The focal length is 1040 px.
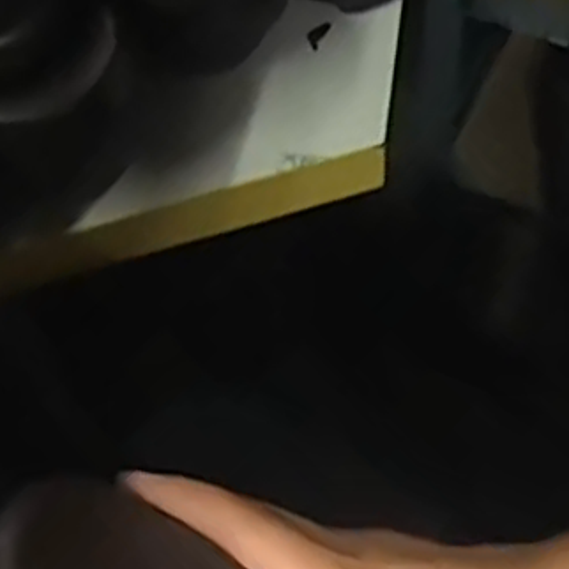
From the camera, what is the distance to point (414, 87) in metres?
0.870

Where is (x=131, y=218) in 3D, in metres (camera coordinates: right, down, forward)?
(-0.076, -0.034, 0.518)

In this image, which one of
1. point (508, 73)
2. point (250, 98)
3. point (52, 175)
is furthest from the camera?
point (508, 73)

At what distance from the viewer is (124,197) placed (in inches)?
20.18

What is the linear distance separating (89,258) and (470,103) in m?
0.445

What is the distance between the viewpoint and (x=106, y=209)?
512 millimetres

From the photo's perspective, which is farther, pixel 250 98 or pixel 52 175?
pixel 250 98

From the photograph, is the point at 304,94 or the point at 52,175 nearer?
the point at 52,175

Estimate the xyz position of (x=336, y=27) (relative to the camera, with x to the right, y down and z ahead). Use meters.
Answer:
(0.029, -0.142, 0.559)

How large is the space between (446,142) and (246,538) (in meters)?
0.599

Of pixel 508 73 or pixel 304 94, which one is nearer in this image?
pixel 304 94

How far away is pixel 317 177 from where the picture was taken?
20.72 inches

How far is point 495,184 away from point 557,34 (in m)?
0.222

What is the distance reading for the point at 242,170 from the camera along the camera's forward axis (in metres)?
0.521

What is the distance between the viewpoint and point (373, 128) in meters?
0.524

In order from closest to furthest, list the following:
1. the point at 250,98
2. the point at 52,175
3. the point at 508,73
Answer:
the point at 52,175 < the point at 250,98 < the point at 508,73

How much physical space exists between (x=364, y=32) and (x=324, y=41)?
0.076ft

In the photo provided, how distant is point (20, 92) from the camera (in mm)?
422

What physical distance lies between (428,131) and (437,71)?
0.058 meters

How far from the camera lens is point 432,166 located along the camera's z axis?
2.973 feet

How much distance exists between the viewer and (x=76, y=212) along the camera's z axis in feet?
1.665

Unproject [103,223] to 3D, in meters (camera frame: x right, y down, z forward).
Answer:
(-0.089, -0.031, 0.514)

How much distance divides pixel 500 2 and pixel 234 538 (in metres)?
0.481
